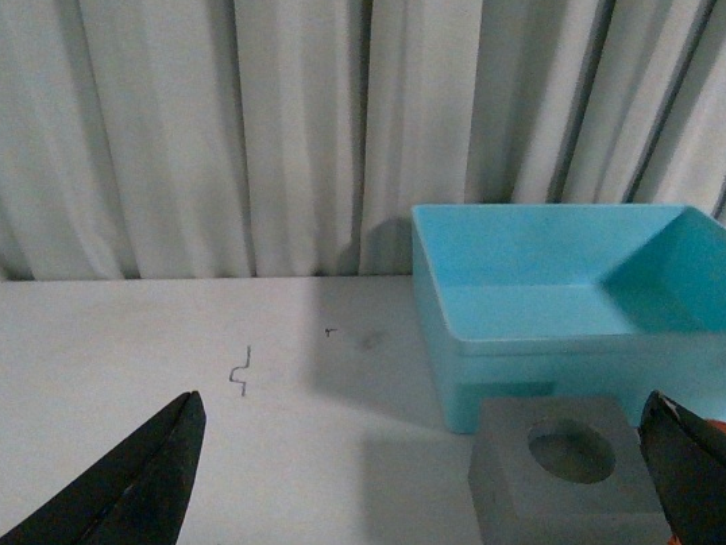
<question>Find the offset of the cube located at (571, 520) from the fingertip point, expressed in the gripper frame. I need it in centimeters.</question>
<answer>Right: 9.9 cm / down: 17.4 cm / forward: 10.1 cm</answer>
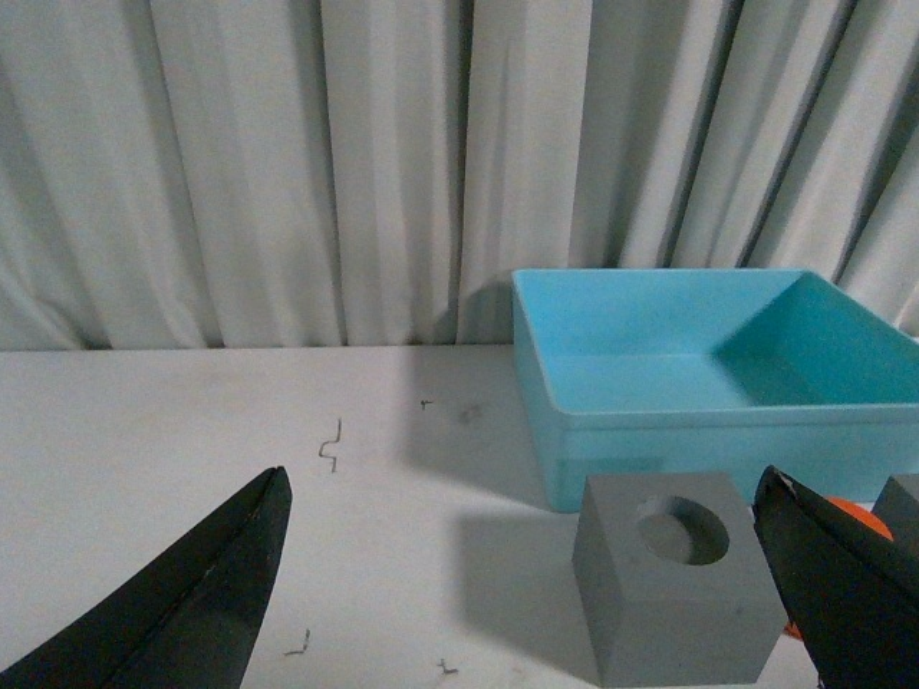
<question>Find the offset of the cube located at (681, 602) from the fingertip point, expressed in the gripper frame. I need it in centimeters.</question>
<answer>Right: 9.9 cm / down: 17.3 cm / forward: 10.1 cm</answer>
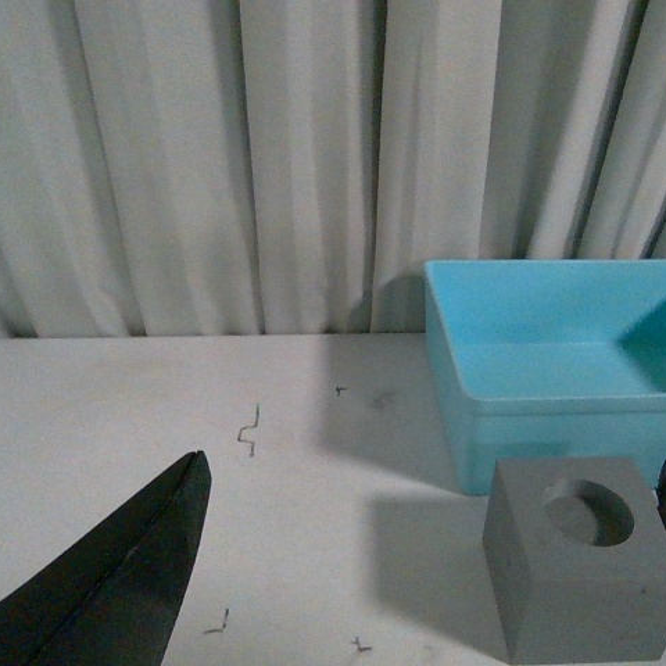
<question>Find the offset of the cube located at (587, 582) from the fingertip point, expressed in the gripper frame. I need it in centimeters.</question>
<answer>Right: 9.9 cm / down: 17.3 cm / forward: 10.1 cm</answer>
